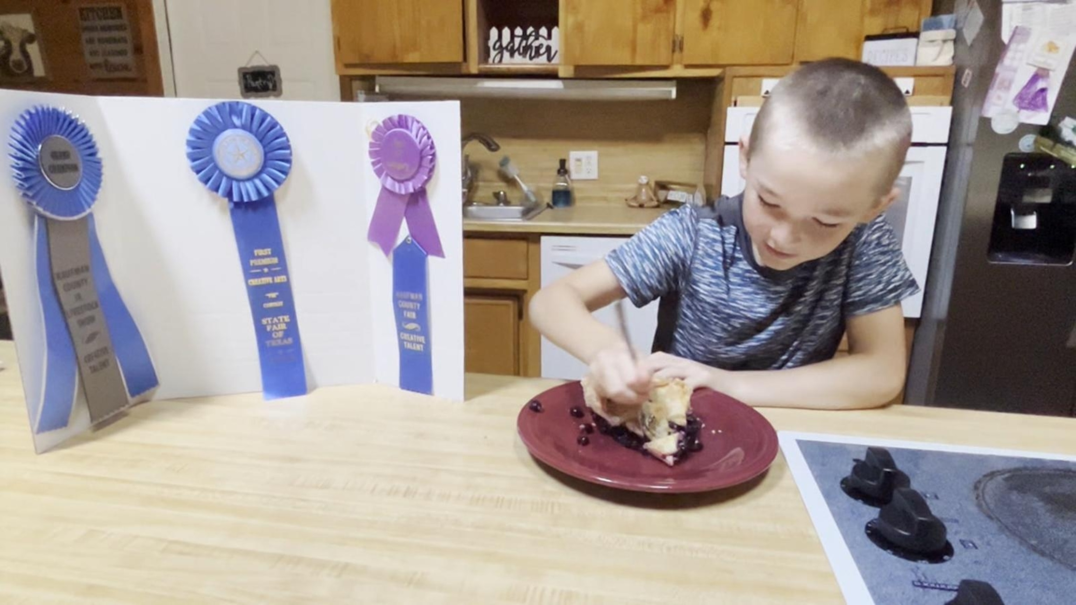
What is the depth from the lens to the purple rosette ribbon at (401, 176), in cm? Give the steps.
Opposite edges: (389, 116), (389, 256)
Actual span across the view ≈ 16.4 cm
Apparent span = 256 − 116 = 140 px
Focal length ≈ 690 px
Distance from the camera = focal length × actual span ÷ apparent span = 690 × 16.4 ÷ 140 = 80.8 cm
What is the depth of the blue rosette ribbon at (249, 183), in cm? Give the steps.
Opposite edges: (211, 104), (305, 393)
Actual span across the view ≈ 35.5 cm
Apparent span = √((305 − 211)² + (393 − 104)²) = 304 px
Distance from the camera = focal length × actual span ÷ apparent span = 690 × 35.5 ÷ 304 = 80.6 cm
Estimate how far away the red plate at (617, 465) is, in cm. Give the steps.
Opposite edges: (517, 433), (778, 446)
Actual span across the view ≈ 26.0 cm
Apparent span = √((778 − 517)² + (446 − 433)²) = 261 px
Distance from the camera = focal length × actual span ÷ apparent span = 690 × 26.0 ÷ 261 = 68.7 cm
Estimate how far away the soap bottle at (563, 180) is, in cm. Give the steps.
Opposite edges: (562, 158), (562, 208)
Actual span across the view ≈ 20.1 cm
Apparent span = 208 − 158 = 50 px
Distance from the camera = focal length × actual span ÷ apparent span = 690 × 20.1 ÷ 50 = 277.4 cm
